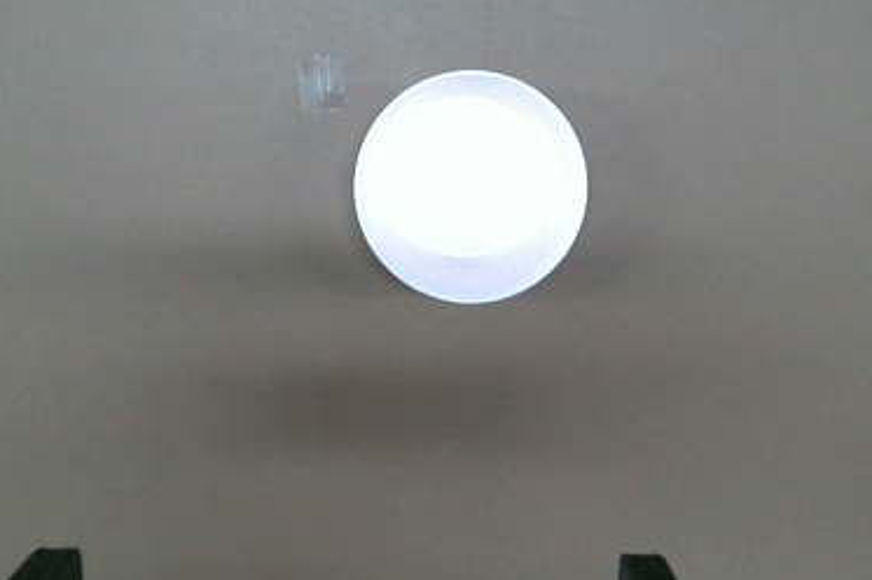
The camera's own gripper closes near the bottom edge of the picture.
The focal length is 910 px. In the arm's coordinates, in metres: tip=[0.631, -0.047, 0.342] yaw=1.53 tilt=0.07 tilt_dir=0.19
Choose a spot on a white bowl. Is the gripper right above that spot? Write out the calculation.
White bowl: at (468, 181)
Going straight down, the gripper lands at: (381, 253)
Gap right in the picture ~ 0.048 m
Gap up in the picture ~ 0.032 m
Picture right, in the arm's axes = (cos(yaw), sin(yaw)) = (cos(1.53), sin(1.53)) = (0.041, 0.999)
Picture up, in the arm's axes = (-sin(yaw), cos(yaw)) = (-0.999, 0.041)
Move = gap right * picture right + gap up * picture up = 0.048 * (0.041, 0.999) + 0.032 * (-0.999, 0.041) = (-0.030, 0.049) m
New position = tip + move = (0.631, -0.047) + (-0.030, 0.049) = (0.601, 0.002) m
Distance to move = sqrt((-0.030)**2 + 0.049**2) = 0.057 m
Lined up (within 0.02 m)? 0.057 >= 0.02, so no
